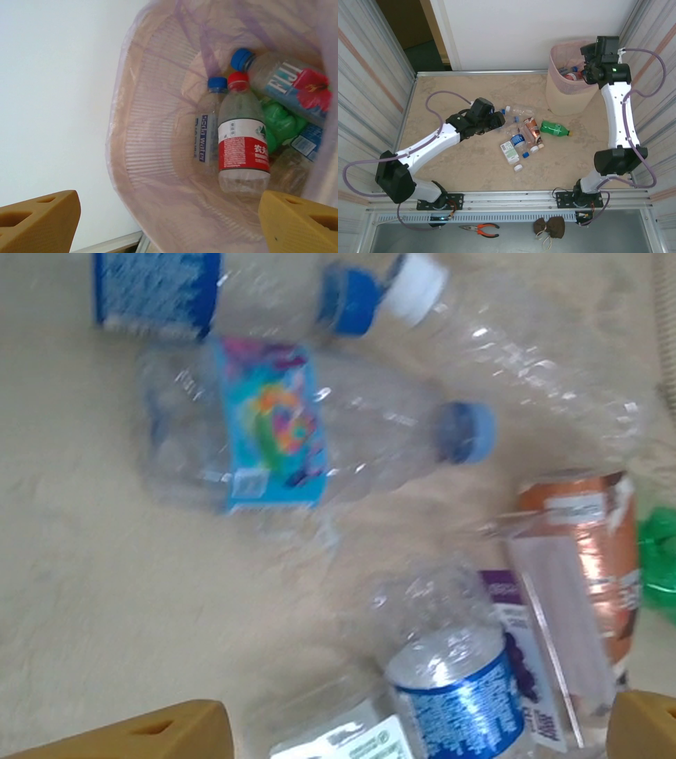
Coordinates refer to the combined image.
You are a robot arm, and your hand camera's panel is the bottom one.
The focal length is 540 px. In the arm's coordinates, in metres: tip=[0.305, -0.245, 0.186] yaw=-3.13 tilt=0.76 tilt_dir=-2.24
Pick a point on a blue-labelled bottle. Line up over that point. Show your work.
Blue-labelled bottle: at (458, 727)
Going straight down, the gripper lands at: (221, 636)
Gap right in the image ≈ 0.088 m
Gap up in the image ≈ -0.037 m
Image right, in the arm's axes = (cos(yaw), sin(yaw)) = (cos(-3.13), sin(-3.13)) = (-1.000, -0.012)
Image up, in the arm's axes = (-sin(yaw), cos(yaw)) = (0.012, -1.000)
Move = gap right × image right + gap up × image up = 0.088 × (-1.000, -0.012) + (-0.037) × (0.012, -1.000) = (-0.088, 0.036) m
Target = tip + move = (0.305, -0.245) + (-0.088, 0.036) = (0.217, -0.209) m
Length of the move = √((-0.088)² + 0.036²) = 0.095 m
Lined up before moving (within 0.02 m)? 0.095 ≥ 0.02, so no
